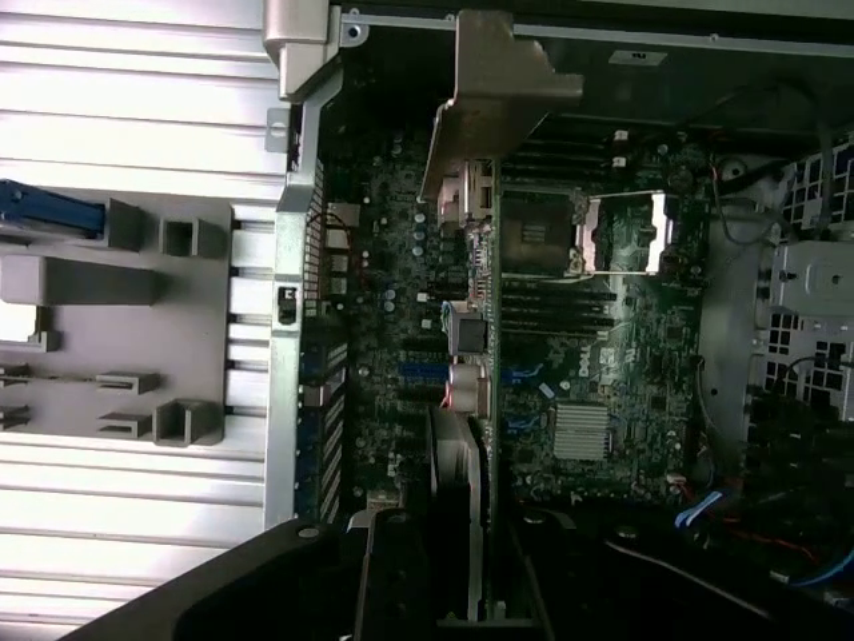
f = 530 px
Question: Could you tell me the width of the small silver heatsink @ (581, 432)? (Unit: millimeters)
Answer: 46 millimeters

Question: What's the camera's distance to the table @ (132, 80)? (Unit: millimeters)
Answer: 437 millimeters

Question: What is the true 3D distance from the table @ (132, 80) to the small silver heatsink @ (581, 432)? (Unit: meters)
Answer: 0.474 meters

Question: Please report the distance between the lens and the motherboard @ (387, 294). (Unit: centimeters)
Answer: 42.0 centimeters

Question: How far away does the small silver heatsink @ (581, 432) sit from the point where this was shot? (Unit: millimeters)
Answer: 426 millimeters

